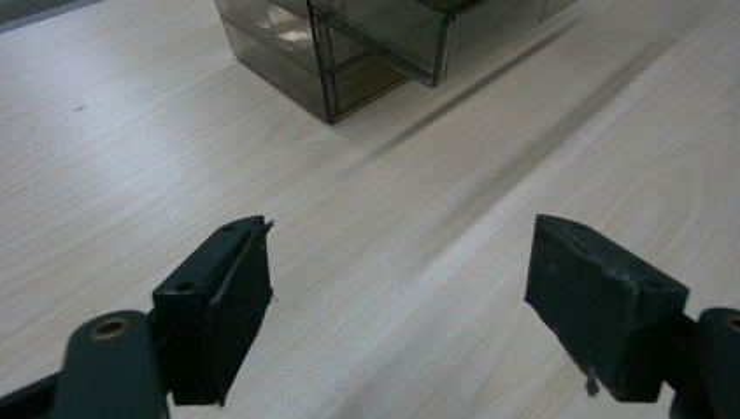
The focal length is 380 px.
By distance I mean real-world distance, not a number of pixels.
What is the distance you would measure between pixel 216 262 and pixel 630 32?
0.39 m

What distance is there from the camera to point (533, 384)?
147 mm

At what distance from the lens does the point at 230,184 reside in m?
0.22

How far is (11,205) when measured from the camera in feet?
0.71

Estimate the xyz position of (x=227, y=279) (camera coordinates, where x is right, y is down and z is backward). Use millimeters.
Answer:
(-27, 13, -72)

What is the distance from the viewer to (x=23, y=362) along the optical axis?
0.16 meters

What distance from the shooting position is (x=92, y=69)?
0.31 metres

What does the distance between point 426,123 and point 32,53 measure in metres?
0.35

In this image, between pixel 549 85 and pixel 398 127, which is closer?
pixel 398 127

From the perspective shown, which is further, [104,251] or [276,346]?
[104,251]

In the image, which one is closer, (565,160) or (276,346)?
(276,346)

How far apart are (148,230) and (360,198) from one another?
0.12 meters

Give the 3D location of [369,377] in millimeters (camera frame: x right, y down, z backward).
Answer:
(0, 67, -152)

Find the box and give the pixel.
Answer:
(349, 44)

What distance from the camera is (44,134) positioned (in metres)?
0.26

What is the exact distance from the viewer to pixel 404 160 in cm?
23.0

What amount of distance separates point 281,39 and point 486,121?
142 mm

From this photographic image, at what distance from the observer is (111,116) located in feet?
0.88
